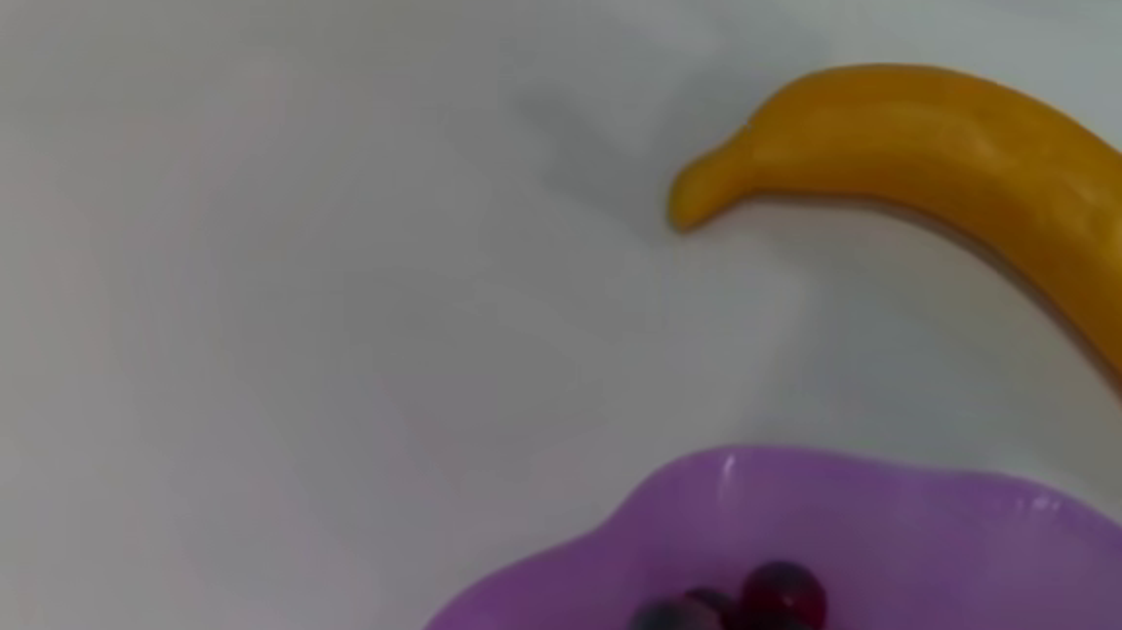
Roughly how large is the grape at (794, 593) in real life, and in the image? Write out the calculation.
Physical size ≈ 1.7 cm
Edges: (745, 579), (825, 603)
Apparent size = √((825 − 745)² + (603 − 579)²) = 84 px
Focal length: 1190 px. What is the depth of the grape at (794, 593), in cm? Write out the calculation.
Distance from the camera = focal length × physical size ÷ apparent size = 1190 × 1.7 ÷ 84 = 24.1 cm
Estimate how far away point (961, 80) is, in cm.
33.4
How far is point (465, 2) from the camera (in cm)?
39.1
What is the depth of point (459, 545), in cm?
30.1
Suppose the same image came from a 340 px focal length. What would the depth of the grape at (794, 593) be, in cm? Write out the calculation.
Distance from the camera = focal length × physical size ÷ apparent size = 340 × 1.7 ÷ 84 = 6.9 cm
